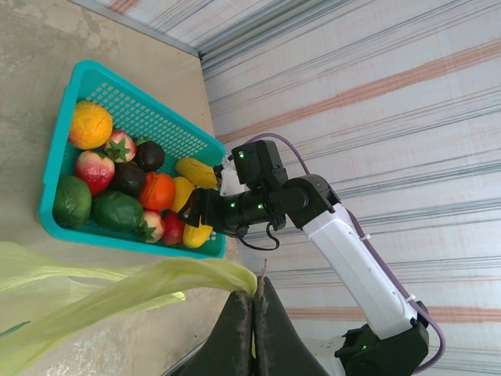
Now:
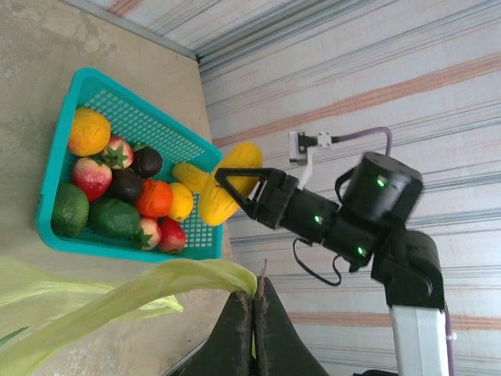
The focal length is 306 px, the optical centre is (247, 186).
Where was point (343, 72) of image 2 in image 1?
[345, 63]
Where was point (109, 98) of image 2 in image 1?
[110, 91]
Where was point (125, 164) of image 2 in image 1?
[128, 158]
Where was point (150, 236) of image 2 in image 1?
[154, 229]
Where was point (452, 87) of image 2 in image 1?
[458, 74]
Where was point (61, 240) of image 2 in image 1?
[64, 230]
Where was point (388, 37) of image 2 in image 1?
[391, 26]
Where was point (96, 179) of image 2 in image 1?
[99, 172]
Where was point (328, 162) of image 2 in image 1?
[331, 155]
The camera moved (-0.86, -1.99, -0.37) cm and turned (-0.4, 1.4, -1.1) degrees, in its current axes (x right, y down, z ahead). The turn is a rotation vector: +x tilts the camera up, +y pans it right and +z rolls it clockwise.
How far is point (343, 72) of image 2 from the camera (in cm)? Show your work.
Same point in image 1: (345, 63)
Lens distortion: small
With the camera's turn undone = (345, 63) rotated by (0.4, -1.4, 1.1) degrees = (339, 63)
Parallax in y = 63 - 72 = -9 px, too small to triangulate
Depth by eye: about 73.6 cm
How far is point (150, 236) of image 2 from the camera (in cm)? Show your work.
Same point in image 1: (154, 229)
Lens distortion: small
With the camera's turn undone = (154, 229) rotated by (0.4, -1.4, 1.1) degrees = (145, 225)
Parallax in y = 225 - 236 = -11 px
Pixels from centre = 225 - 186 = 39 px
Depth = (focal length * move down - pixels from centre * move ahead) / parallax = (306 * (-1.99) - 39 * (-0.37)) / (-11) = (-608.94 - (-14.43)) / (-11) = -594.51 / (-11) = 54.0 cm
